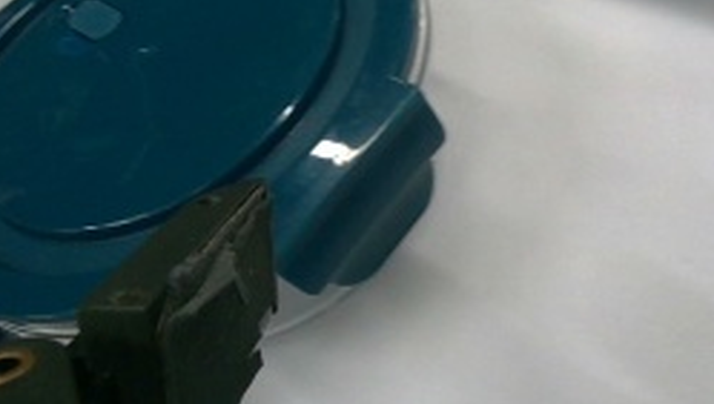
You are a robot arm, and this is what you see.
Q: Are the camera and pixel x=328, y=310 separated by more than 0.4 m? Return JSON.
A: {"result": false}
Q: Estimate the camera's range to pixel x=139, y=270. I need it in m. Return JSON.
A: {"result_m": 0.076}
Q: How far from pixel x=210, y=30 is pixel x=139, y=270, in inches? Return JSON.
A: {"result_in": 4.3}
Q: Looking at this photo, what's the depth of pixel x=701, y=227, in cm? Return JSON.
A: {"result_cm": 16.6}
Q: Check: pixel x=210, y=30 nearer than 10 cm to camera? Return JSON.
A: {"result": false}
